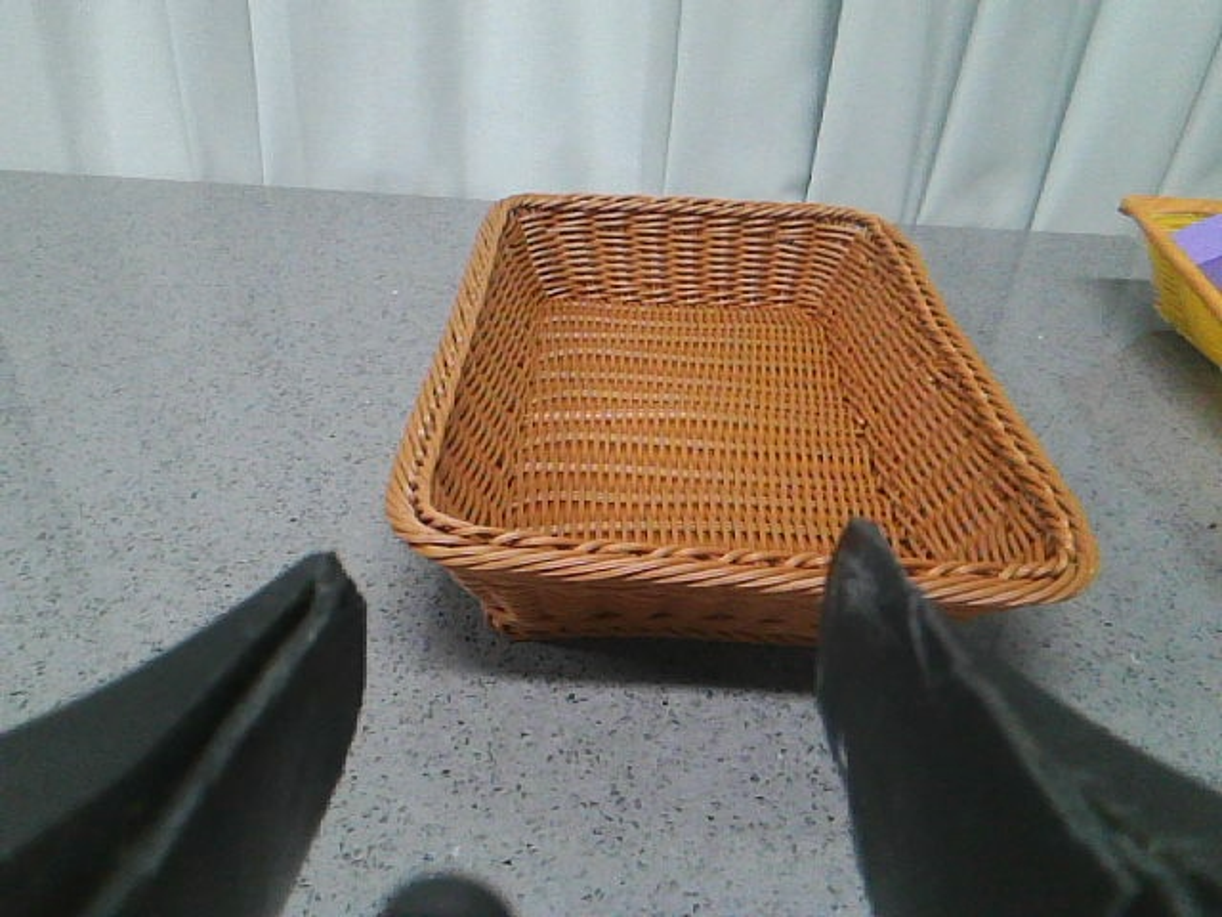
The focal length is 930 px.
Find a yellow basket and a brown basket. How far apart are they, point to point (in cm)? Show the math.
Yellow basket: at (1190, 300), depth ~ 54.9 cm
Brown basket: at (676, 383), depth ~ 50.2 cm
Offset in the image plane ~ 30.5 cm
Depth offset = 54.9 - 50.2 = 4.7 cm
Distance = sqrt(offset in the image plane**2 + depth offset**2) = sqrt(30.5**2 + 4.7**2) = 30.9 cm
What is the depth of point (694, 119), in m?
0.717
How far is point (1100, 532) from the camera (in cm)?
43.1
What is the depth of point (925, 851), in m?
0.088
